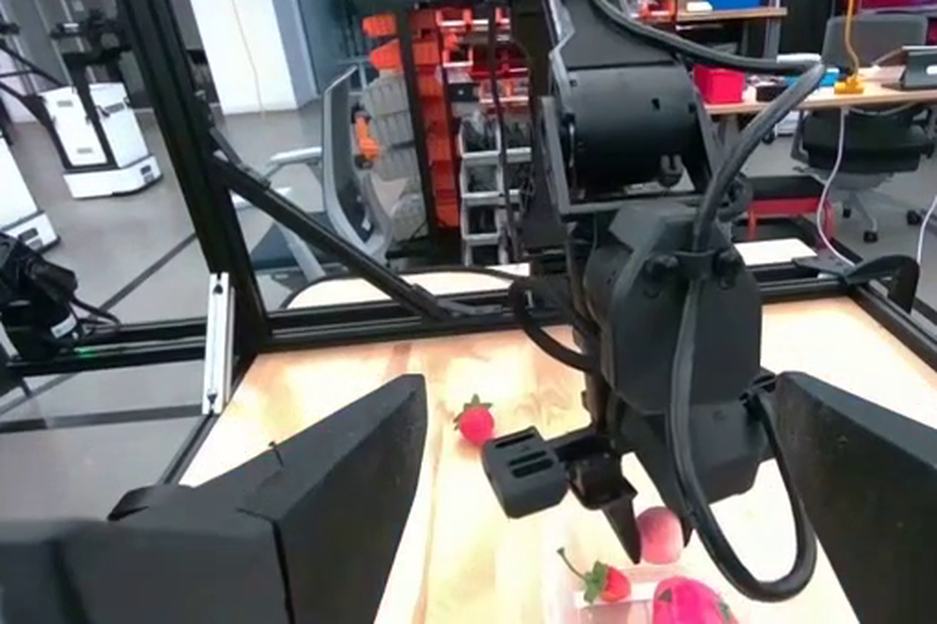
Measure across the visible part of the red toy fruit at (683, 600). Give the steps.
Physical span ≈ 3.8 cm
Edge pixels: (654, 600), (722, 600)
Span in pixels = 722 - 654 = 68 px
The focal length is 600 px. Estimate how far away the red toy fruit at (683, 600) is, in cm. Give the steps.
Distance from the camera = focal length × physical span / span in pixels = 600 × 3.8 / 68 = 33.5 cm
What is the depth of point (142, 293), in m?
2.827
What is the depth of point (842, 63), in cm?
252.8
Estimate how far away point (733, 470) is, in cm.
26.0
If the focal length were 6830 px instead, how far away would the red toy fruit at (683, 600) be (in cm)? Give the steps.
Distance from the camera = focal length × physical span / span in pixels = 6830 × 3.8 / 68 = 381.7 cm
